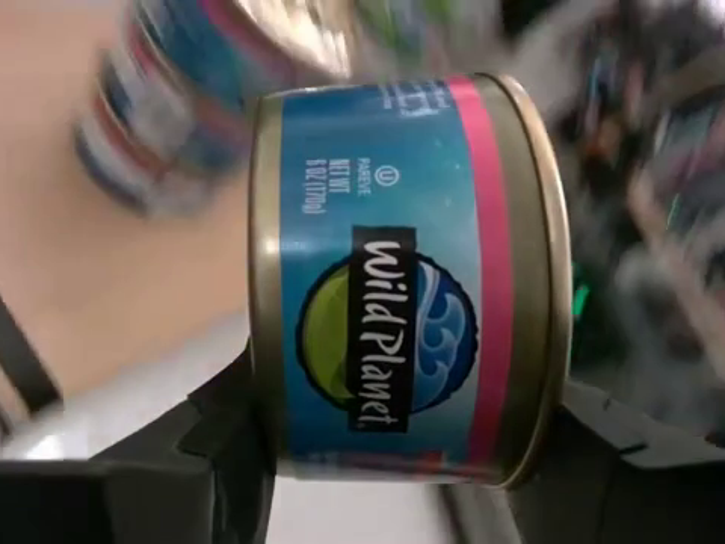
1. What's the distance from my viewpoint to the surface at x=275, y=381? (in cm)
7.2 centimetres
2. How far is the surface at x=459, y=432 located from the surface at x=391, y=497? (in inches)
17.5 inches
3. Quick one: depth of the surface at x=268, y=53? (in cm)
17.7 centimetres
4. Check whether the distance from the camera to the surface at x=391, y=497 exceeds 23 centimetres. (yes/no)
yes
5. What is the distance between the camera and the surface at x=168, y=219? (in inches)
10.2 inches
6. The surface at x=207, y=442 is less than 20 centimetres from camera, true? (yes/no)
yes
